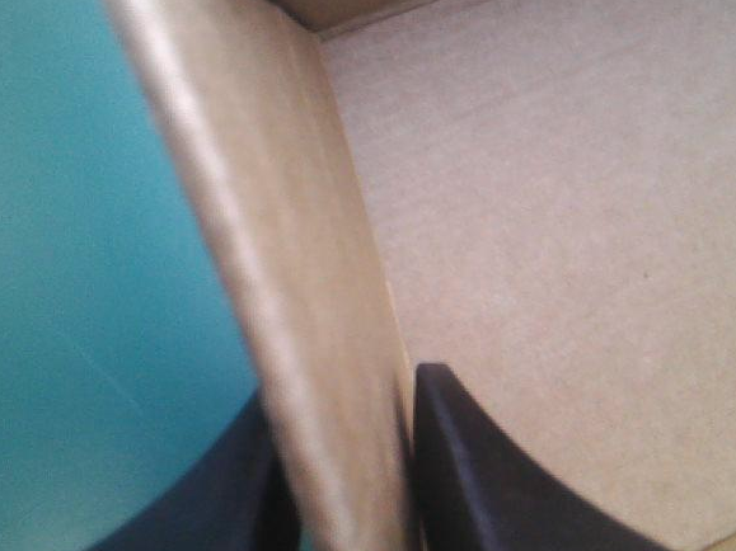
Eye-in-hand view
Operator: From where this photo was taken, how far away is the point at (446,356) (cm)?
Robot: Looks like 19 cm.
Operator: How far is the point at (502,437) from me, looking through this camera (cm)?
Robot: The camera is 9 cm from the point at (502,437).
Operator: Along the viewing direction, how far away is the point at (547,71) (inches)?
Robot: That's 7 in.
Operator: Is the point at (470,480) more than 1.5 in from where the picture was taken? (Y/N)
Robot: Y
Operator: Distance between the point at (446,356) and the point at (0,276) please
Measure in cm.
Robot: Estimated: 24 cm.
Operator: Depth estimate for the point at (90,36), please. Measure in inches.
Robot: The depth is 13 in.
